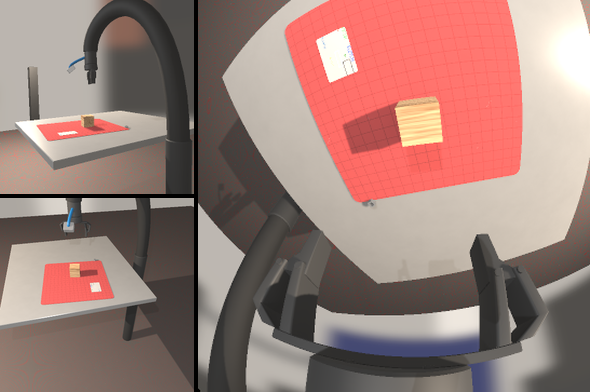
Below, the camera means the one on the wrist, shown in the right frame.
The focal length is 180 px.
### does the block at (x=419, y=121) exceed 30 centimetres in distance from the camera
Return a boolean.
False

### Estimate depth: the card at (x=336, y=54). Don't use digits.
Twenty-two centimetres

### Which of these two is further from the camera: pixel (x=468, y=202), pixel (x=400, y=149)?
Pixel (x=468, y=202)

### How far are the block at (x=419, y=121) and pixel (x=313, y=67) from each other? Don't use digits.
Twenty-one centimetres

